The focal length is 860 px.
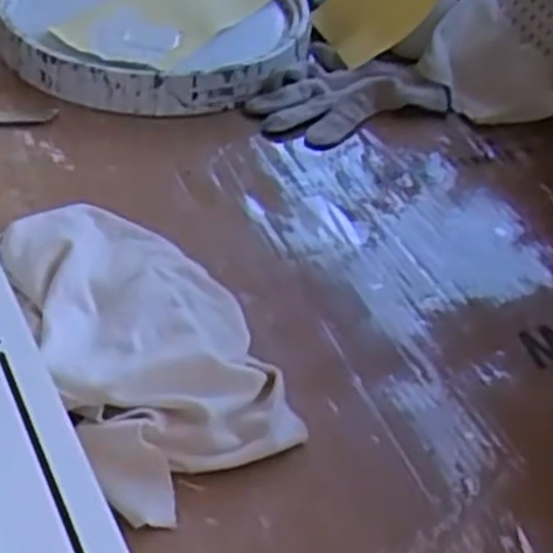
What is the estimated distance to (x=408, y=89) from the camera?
74.1 cm

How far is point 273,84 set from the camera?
735 millimetres

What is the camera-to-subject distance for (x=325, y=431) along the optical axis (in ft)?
1.607

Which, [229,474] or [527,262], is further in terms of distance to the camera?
[527,262]

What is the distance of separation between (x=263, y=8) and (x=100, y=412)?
486mm

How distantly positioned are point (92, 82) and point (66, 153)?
2.81 inches

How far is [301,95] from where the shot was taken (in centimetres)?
73.0

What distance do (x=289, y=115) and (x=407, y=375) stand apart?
283 millimetres

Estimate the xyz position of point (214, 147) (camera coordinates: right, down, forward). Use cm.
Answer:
(-5.1, -10.6, 70.3)

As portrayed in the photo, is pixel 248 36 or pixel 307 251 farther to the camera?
pixel 248 36

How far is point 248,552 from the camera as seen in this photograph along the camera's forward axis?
42.7 cm

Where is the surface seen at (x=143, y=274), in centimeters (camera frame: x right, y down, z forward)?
(-8.4, -0.1, 54.2)

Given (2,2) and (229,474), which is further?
(2,2)

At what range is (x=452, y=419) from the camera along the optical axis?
0.501 metres

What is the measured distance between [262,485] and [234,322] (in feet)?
0.333

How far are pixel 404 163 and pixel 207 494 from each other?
0.342 metres

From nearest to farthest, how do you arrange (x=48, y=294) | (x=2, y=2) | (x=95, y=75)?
(x=48, y=294) → (x=95, y=75) → (x=2, y=2)

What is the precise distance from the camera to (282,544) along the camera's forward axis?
434 mm

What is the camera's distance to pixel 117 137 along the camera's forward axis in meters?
0.707

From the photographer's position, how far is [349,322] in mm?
553

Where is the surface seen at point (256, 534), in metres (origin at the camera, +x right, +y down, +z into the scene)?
(-0.010, 0.128, 0.436)

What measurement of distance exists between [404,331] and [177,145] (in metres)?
0.263

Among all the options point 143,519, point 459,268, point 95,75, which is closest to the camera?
point 143,519
